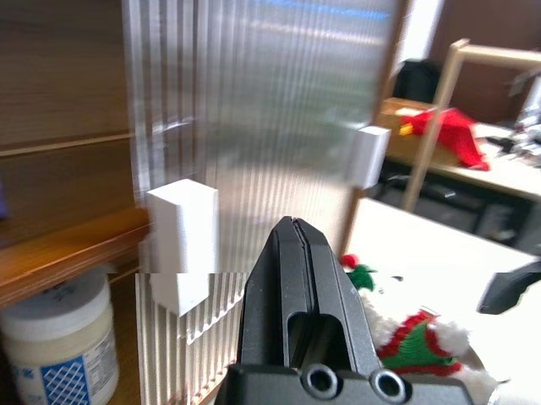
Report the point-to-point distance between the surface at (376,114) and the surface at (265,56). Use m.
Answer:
~0.169 m
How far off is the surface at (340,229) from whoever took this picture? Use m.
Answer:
~0.323 m
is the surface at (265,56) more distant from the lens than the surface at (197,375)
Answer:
No
